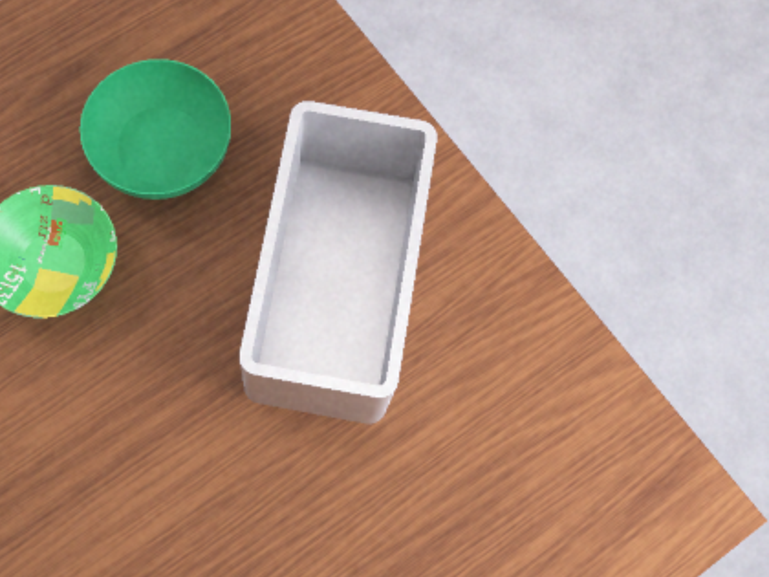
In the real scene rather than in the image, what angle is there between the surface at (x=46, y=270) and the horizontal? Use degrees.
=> 0 deg
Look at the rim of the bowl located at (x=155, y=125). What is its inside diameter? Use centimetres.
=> 10.2 centimeters
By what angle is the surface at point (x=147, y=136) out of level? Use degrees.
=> 0 deg
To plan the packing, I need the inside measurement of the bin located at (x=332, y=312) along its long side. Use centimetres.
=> 17.2 centimeters
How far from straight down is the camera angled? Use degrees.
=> 19 deg
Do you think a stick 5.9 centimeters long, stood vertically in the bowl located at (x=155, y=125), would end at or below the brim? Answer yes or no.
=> No
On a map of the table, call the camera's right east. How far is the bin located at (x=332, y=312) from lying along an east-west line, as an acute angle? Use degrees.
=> 81 deg
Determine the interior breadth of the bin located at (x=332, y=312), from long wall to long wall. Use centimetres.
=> 8.2 centimeters
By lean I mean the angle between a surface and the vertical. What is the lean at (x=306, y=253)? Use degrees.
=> 90 deg
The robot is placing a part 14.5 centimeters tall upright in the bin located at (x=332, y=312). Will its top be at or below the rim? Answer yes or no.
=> No
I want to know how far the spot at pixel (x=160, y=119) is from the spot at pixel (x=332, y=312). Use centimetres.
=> 19.1 centimeters
